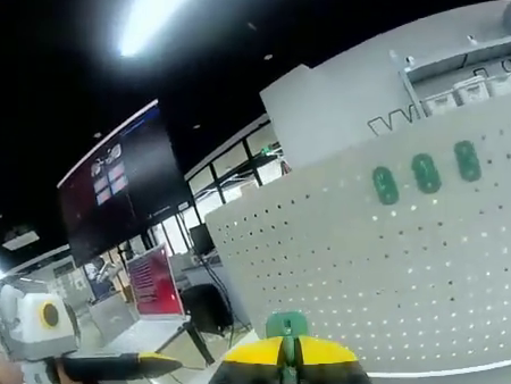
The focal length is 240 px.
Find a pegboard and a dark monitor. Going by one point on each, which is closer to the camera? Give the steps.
Pegboard: at (491, 269), depth ≈ 20.5 cm
Dark monitor: at (200, 235), depth ≈ 299.8 cm
Depths: 20.5 < 299.8
Answer: pegboard
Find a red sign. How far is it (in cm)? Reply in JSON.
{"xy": [150, 272], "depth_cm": 72.9}
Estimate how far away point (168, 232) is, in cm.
530.5
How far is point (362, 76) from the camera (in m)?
2.303
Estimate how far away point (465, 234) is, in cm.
21.8
